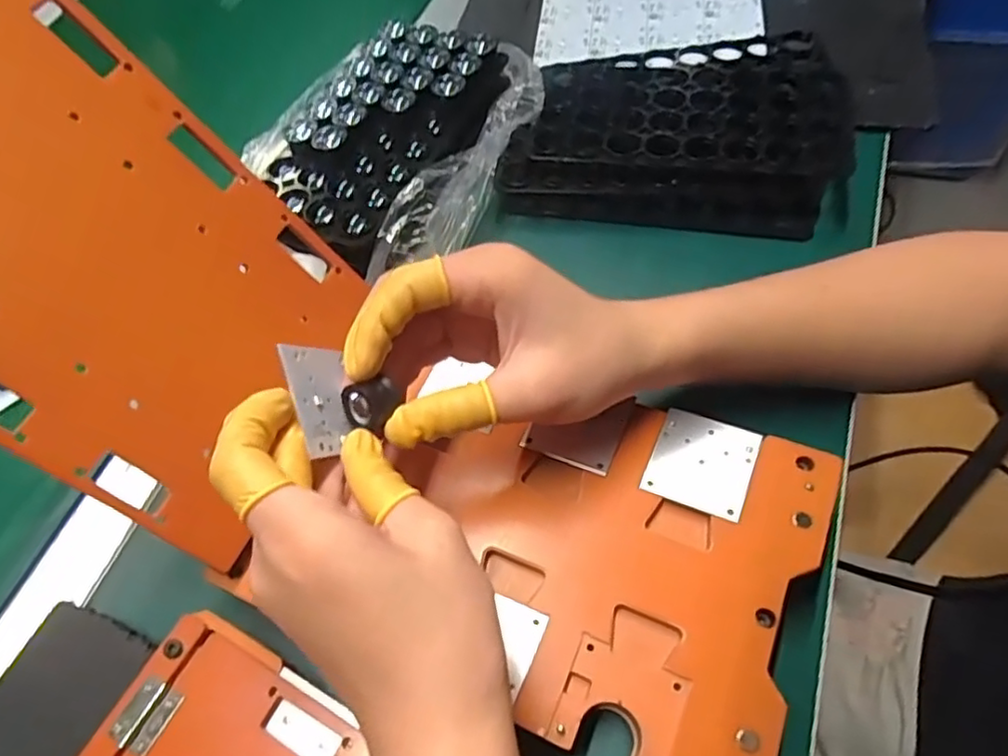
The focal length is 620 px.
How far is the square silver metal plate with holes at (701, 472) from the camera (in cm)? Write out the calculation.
Opposite edges: (652, 450), (750, 482)
True size ≈ 4.8 cm
Size in the image = √((750 − 652)² + (482 − 450)²) = 103 px
Depth = focal length × true size ÷ size in the image = 620 × 4.8 ÷ 103 = 28.9 cm
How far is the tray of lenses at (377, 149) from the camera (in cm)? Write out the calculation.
Opposite edges: (488, 39), (310, 228)
True size ≈ 17.0 cm
Size in the image = √((488 − 310)² + (228 − 39)²) = 260 px
Depth = focal length × true size ÷ size in the image = 620 × 17.0 ÷ 260 = 40.5 cm
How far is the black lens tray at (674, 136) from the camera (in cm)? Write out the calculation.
Opposite edges: (512, 138), (853, 170)
True size ≈ 23.0 cm
Size in the image = √((853 − 512)² + (170 − 138)²) = 342 px
Depth = focal length × true size ÷ size in the image = 620 × 23.0 ÷ 342 = 41.7 cm
